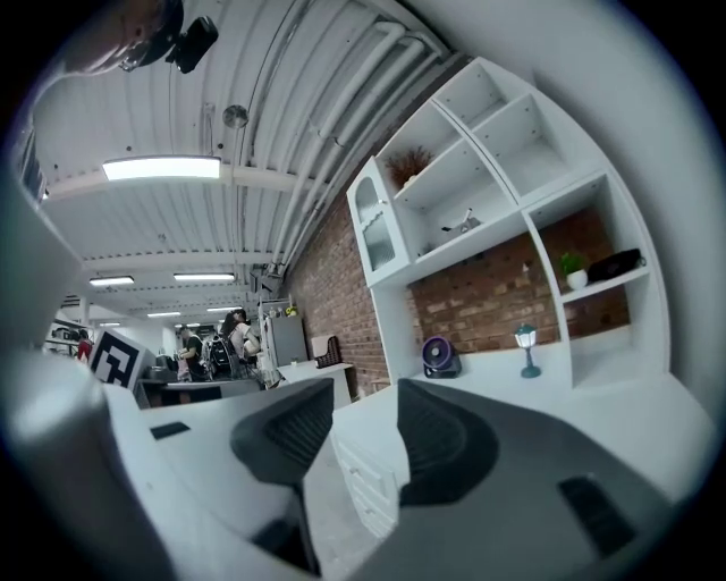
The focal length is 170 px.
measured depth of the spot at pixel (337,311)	1.8 m.
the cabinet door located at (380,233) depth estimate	0.8 m.
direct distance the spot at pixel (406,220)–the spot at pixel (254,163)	1.9 m.
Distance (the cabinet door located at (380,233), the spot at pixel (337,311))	1.2 m.
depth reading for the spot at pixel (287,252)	2.7 m.
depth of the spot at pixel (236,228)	2.3 m.
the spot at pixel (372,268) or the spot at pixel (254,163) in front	The spot at pixel (372,268).
